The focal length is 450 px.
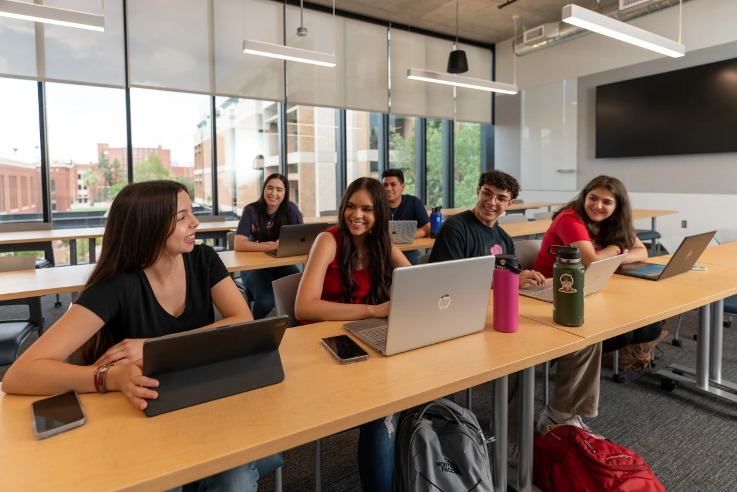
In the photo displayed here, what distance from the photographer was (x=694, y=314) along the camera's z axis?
152 inches

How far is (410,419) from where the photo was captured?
131 cm

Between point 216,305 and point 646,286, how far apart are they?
184 cm

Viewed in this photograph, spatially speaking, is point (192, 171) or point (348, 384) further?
point (192, 171)

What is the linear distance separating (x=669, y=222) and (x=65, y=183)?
25.1 ft

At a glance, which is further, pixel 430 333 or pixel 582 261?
pixel 582 261

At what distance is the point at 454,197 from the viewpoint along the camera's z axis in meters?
8.16

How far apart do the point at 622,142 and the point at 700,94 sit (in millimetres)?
1046

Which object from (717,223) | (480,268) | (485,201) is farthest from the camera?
(717,223)

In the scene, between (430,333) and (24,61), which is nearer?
(430,333)

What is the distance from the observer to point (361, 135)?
23.1 ft

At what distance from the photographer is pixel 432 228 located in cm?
381

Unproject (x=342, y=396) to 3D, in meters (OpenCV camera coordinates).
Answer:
(-0.06, 0.35, 1.05)

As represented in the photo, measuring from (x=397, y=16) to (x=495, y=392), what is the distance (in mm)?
6642

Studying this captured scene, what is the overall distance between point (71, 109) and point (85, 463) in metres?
5.52

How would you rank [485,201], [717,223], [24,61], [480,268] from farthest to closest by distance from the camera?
[717,223] → [24,61] → [485,201] → [480,268]

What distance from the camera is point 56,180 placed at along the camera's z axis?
5.19 m

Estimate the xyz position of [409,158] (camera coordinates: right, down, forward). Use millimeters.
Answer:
(687, -1455, 7570)

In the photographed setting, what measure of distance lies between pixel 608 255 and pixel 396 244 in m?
1.49

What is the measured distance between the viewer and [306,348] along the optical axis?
135 centimetres

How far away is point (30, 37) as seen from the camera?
4758mm

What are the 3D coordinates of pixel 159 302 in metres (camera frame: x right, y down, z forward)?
(-0.62, 0.17, 1.34)

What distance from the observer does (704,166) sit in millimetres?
5703
